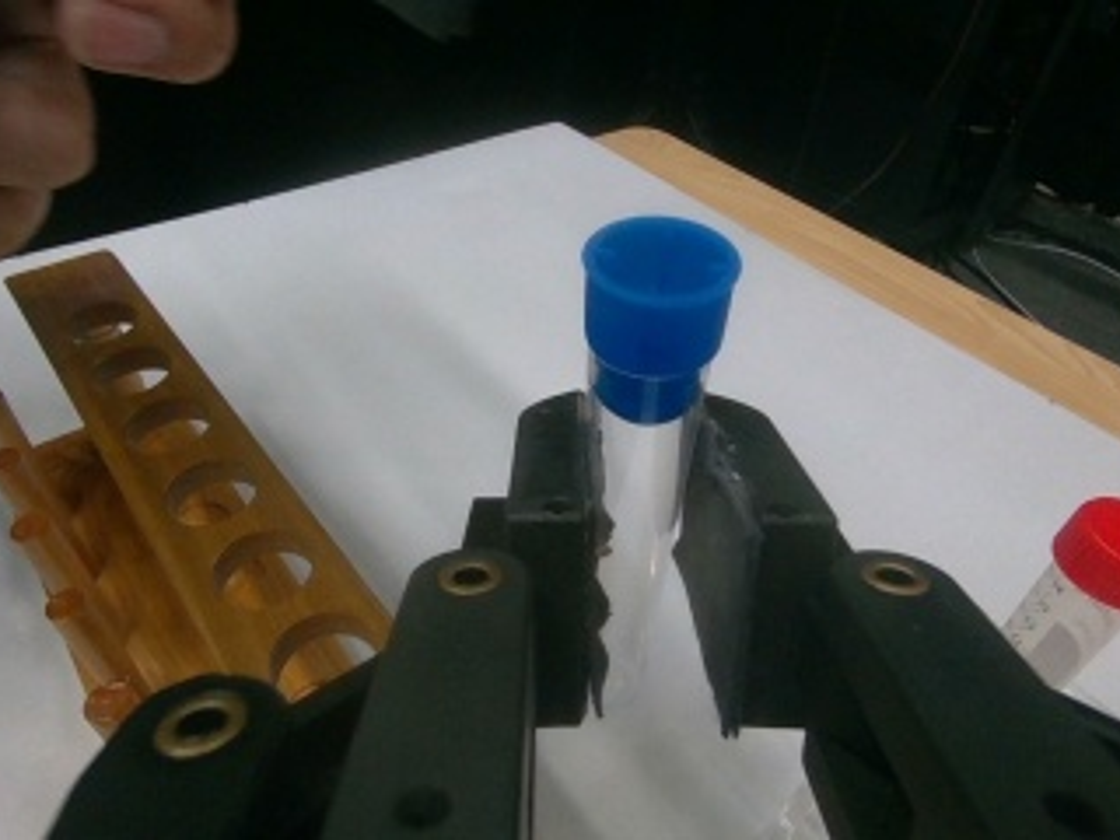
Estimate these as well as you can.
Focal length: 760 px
Estimate the actual length of the short blue-capped tube at pixel (663, 264). 1.9cm
depth from camera for the short blue-capped tube at pixel (663, 264) 6.6cm
Width of the short blue-capped tube at pixel (663, 264) please. 1.2cm
